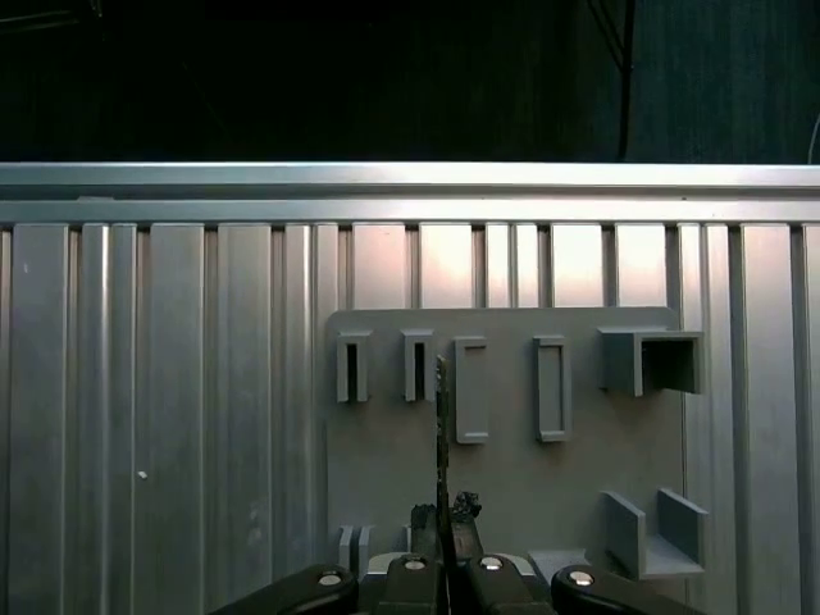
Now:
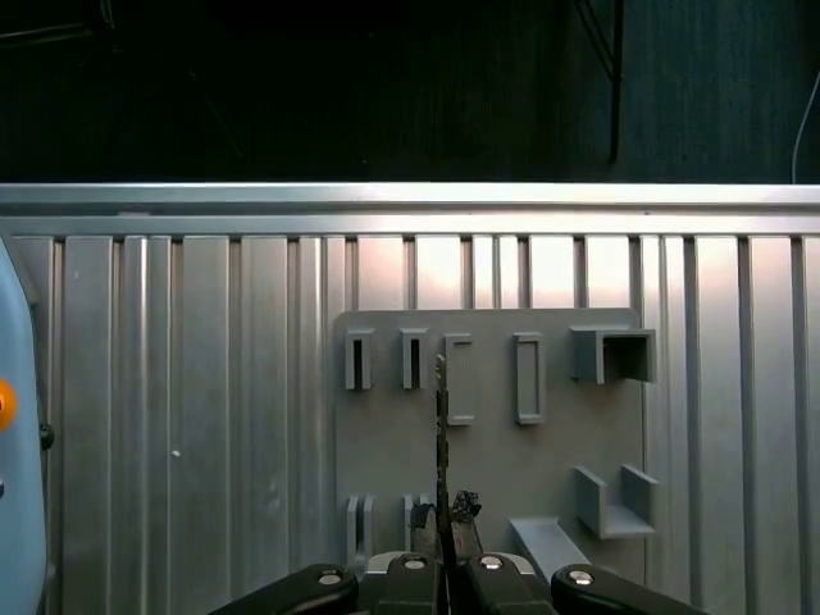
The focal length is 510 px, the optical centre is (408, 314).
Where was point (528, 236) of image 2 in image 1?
[549, 224]
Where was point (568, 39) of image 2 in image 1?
[575, 29]
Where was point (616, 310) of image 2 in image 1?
[652, 310]
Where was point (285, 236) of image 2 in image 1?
[268, 224]
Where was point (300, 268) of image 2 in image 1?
[286, 261]
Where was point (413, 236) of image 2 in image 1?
[416, 224]
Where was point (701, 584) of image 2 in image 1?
out of view
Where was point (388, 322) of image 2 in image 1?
[388, 323]
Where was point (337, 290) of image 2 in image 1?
[329, 286]
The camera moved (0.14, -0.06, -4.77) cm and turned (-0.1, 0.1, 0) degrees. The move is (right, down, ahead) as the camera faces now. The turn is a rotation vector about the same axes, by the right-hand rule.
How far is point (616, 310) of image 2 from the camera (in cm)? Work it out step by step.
Match in image 1: (652, 310)
Lens distortion: small
With the camera's turn undone = (652, 310) rotated by (0.1, -0.1, 0) degrees = (651, 309)
Disparity in x = 651 − 616 = 35 px
Pixels from centre = 651 − 408 = 243 px
Depth = (focal length × move right − pixels from centre × move ahead) ÷ disparity = (510 × 0.14 − 243 × (-4.77)) ÷ 35 = (71.4 − (-1159.11)) ÷ 35 = 1230.51 ÷ 35 = 35.2 cm
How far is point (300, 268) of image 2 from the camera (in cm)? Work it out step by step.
Match in image 1: (286, 261)
Lens distortion: small
With the camera's turn undone = (286, 261) rotated by (0.1, -0.1, 0) degrees = (285, 260)
Disparity in x = 285 − 300 = -15 px
Pixels from centre = 285 − 408 = -123 px
Depth = (focal length × move right − pixels from centre × move ahead) ÷ disparity = (510 × 0.14 − (-123) × (-4.77)) ÷ (-15) = (71.4 − 586.71) ÷ (-15) = -515.31 ÷ (-15) = 34.4 cm
